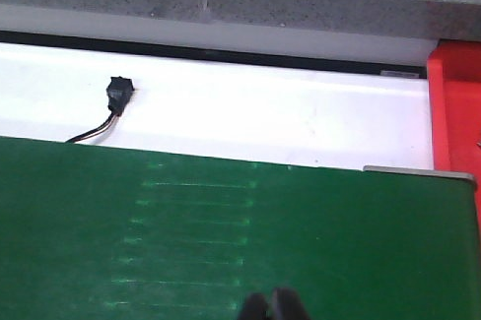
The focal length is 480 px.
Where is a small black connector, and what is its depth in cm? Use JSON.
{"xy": [121, 90], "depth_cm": 47.1}
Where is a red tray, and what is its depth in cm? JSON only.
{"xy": [471, 75], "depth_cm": 46.9}
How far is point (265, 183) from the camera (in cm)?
33.9
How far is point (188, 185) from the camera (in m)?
0.339
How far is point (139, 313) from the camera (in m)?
0.289
